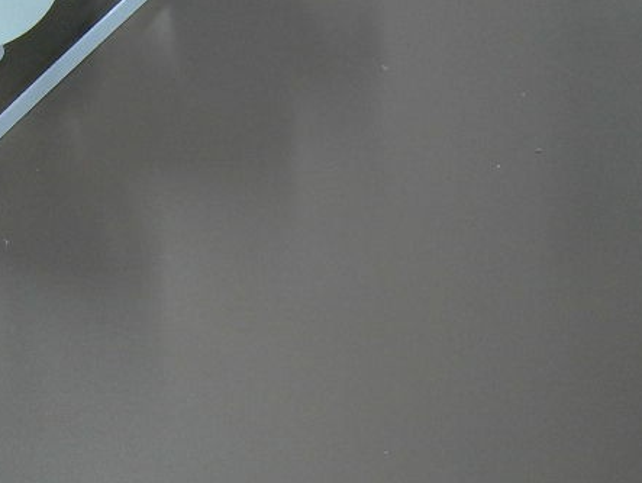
The point at (626, 245) is how far from the camera? Reply in plain English. Somewhere near 34.2 cm.
If you stretched a string from the point at (251, 241) straight to the point at (368, 427), how long would it be? Reply in plain English. Just about 11.4 cm.
How much distance lies between the point at (626, 245) and the point at (490, 150), point to point? Reply in plain English. approx 8.4 cm
Depth reading at the point at (434, 329)? Reply in plain English. The point at (434, 329) sits about 34.4 cm away.
I'd like to know the distance between the point at (67, 277) and the point at (434, 329). Reply in plain English. Roughly 19.6 cm in a straight line.
What's the camera's distance to the point at (251, 241)? Reply in plain English. The depth is 35.5 cm.
what is distance of the point at (67, 277) to the camera
Reply in plain English. 36.0 cm, roughly.
